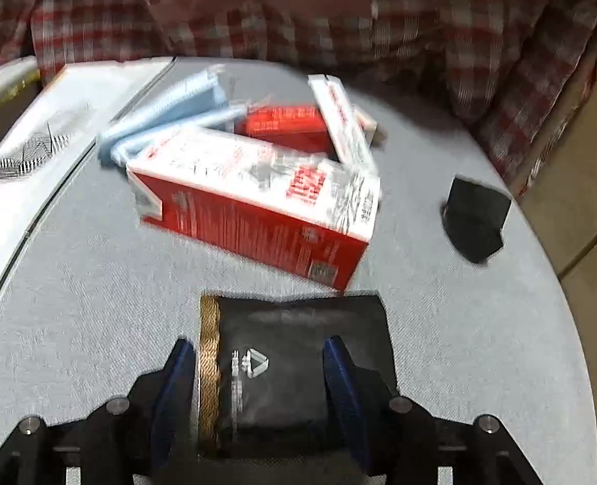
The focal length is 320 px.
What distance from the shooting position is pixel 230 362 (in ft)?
0.382

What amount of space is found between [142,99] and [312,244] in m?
0.242

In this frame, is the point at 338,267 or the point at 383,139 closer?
the point at 338,267

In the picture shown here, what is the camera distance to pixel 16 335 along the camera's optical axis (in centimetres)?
9.9

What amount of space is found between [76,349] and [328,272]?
12.1cm

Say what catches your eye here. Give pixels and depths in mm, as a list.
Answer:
- grey table (79, 303): 120 mm
- blue face mask (166, 113): 174 mm

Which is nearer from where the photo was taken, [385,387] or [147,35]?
[385,387]

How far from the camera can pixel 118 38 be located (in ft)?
1.167

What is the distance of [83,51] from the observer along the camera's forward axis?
337 millimetres

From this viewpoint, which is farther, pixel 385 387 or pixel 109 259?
pixel 109 259

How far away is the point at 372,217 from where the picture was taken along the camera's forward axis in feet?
0.441

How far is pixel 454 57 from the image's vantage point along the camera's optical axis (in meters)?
0.236

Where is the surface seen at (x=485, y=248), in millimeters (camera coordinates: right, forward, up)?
(125, 182, -1)

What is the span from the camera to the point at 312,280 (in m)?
0.152

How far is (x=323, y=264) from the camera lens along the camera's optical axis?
0.142 m

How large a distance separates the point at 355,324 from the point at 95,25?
0.535 metres

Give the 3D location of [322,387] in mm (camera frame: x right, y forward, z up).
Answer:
(11, 116, -57)

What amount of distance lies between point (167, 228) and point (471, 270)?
0.189 meters
